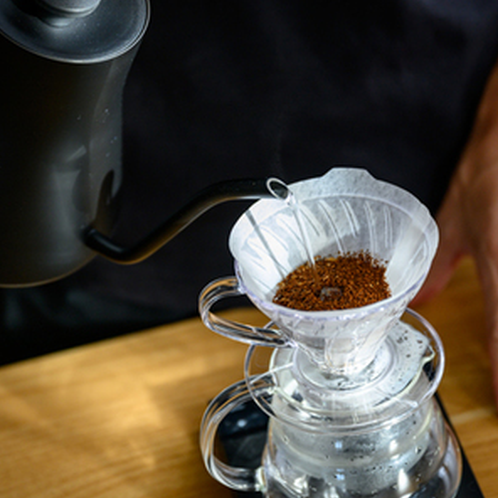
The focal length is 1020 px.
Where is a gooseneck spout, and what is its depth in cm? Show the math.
Position in the image: (177, 219)
Edges: (98, 254), (268, 180)
Span in pixels = sqrt((268 - 98)^2 + (254 - 180)^2) = 185 px
Actual span ≈ 9.7 cm
Distance from the camera = focal length * actual span / span in pixels = 1020 * 9.7 / 185 = 53.5 cm
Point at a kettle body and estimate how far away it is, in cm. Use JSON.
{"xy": [14, 111], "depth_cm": 50.8}
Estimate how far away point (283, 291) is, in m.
0.542
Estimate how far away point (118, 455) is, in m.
0.692
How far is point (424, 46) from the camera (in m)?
0.788
